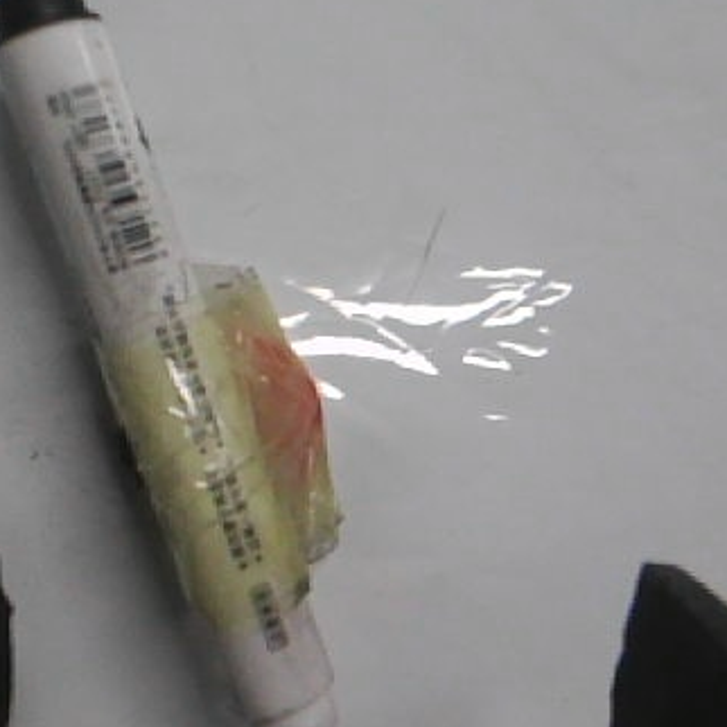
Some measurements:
Need the left-right offset of the board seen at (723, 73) wrt the fingertips. Tell me briefly.
About 7.2 centimetres to the right.
how far left right up down to get on the white marker
Answer in a sentence.
Slide 2.1 centimetres to the left and 1.1 centimetres up.
Tool tip moves 5 centimetres along its heading. Still short of the board afterwards? Yes or no?
yes
Should the arm shift up or down, in the image from its camera, to be aimed at the board? Answer in a sentence.
Move up in the image.
